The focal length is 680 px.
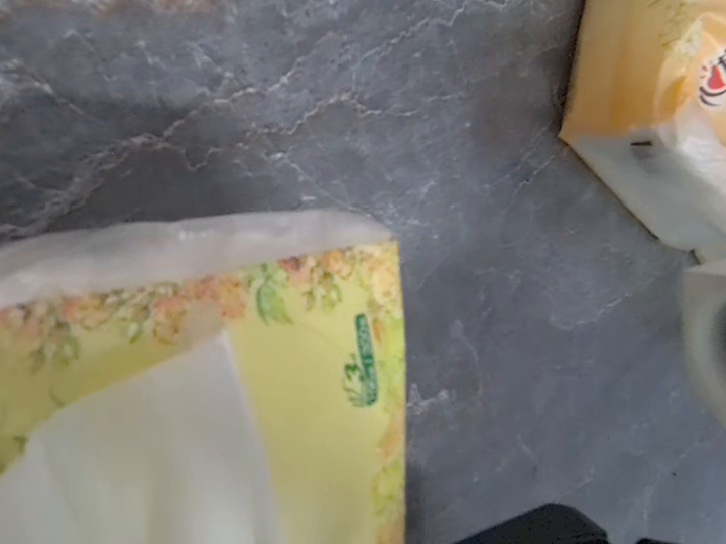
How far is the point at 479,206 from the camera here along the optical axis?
0.23 m

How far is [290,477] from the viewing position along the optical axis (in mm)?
109

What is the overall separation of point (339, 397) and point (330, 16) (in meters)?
0.10

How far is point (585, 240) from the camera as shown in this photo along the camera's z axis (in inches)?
10.77

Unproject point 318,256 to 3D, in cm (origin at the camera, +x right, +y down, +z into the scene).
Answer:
(-0.8, -0.2, 11.5)

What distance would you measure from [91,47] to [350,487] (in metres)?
0.09

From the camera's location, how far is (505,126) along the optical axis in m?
0.23

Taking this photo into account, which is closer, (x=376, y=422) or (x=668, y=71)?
(x=376, y=422)

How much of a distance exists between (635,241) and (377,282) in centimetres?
20.3

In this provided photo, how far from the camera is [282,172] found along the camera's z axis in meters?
0.17

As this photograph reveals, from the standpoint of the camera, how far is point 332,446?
0.381 feet

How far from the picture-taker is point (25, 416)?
2.98 inches

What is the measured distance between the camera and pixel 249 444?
0.10 m

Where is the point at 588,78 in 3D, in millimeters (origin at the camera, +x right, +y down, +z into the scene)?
(68, -59, 252)

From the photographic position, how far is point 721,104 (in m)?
0.25

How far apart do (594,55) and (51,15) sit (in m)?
0.18

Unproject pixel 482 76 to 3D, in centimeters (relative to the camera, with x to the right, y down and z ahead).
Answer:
(3.3, -5.5, 22.5)

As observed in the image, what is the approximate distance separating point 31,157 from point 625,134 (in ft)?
0.62

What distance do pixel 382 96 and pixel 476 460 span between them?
0.11m
